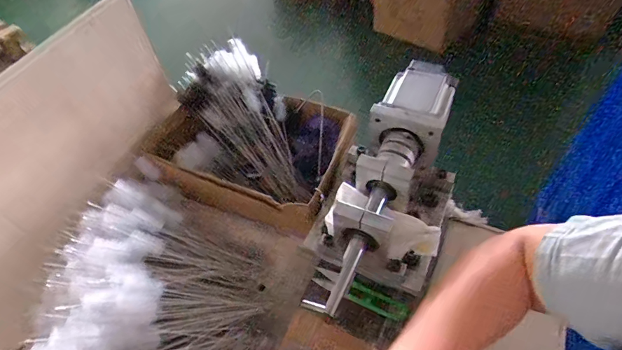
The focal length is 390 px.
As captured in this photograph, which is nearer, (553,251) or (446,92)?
(553,251)

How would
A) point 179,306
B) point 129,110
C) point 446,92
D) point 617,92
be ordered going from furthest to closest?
point 129,110
point 446,92
point 179,306
point 617,92

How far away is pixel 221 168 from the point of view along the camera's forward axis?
0.606 meters

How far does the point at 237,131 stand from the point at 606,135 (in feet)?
1.553

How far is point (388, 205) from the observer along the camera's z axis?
46.2cm

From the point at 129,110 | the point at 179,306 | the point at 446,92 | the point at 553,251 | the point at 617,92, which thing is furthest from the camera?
the point at 129,110

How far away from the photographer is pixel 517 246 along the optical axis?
356 mm

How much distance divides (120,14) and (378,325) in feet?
1.639

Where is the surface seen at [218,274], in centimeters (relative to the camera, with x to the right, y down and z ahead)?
(-11.9, 12.7, 50.6)

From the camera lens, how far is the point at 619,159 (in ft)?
1.473

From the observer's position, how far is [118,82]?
1.810 feet

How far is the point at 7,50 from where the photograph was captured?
2302 mm

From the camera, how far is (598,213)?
0.510 meters

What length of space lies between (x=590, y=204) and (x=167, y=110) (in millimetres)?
620

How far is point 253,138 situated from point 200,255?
197mm

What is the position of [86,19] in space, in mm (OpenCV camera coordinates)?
(-275, -191, 484)

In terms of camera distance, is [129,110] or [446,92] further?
[129,110]

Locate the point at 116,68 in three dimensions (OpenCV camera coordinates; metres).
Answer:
(-0.267, -0.147, 0.541)

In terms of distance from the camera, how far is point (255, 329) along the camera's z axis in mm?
481

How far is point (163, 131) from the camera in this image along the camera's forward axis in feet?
2.043

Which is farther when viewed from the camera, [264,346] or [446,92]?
[446,92]

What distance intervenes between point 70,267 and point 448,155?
44.8 centimetres
